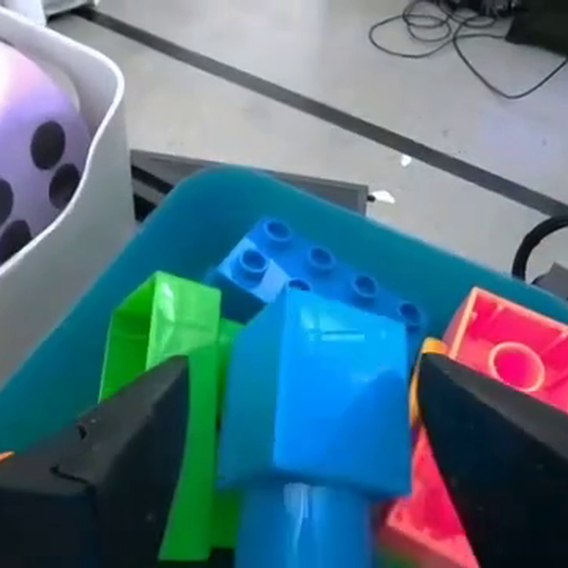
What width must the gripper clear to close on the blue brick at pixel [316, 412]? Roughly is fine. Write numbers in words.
three centimetres

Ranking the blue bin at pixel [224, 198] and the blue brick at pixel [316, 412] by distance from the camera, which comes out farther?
the blue bin

